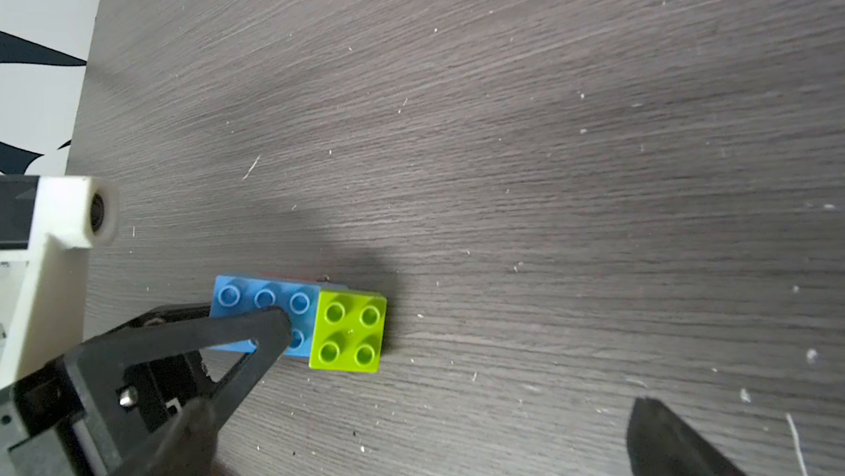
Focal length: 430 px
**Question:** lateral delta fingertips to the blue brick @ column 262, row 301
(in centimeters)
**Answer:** left by 8.4 cm

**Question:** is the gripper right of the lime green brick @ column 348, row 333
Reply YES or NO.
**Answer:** YES

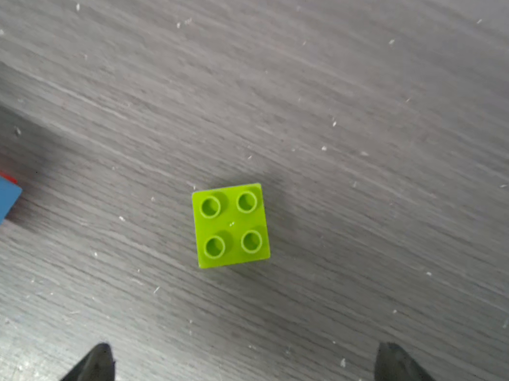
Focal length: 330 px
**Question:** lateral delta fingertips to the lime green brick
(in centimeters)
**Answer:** left by 1.2 cm

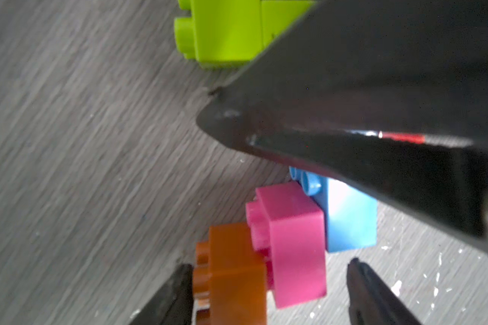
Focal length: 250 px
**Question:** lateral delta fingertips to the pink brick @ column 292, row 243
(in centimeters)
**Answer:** right by 0.8 cm

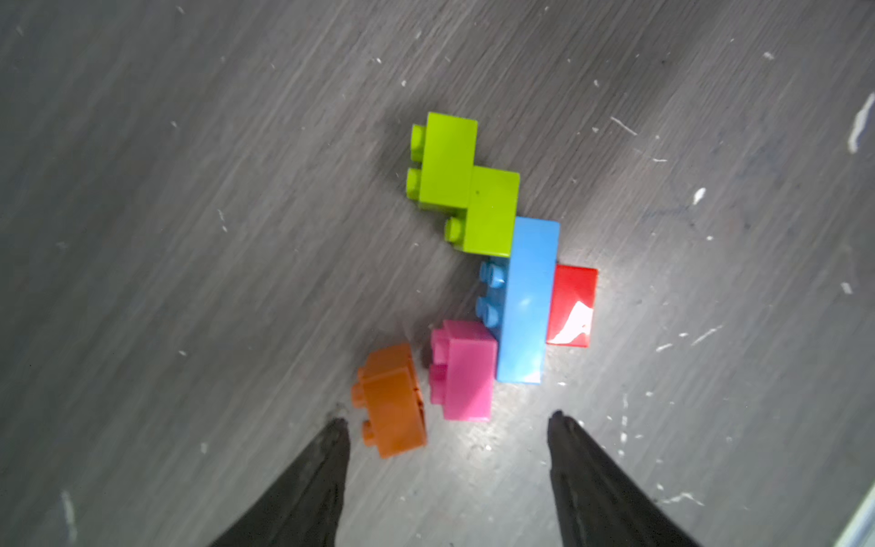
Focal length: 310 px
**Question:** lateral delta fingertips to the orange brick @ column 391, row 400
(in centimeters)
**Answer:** left by 2.0 cm

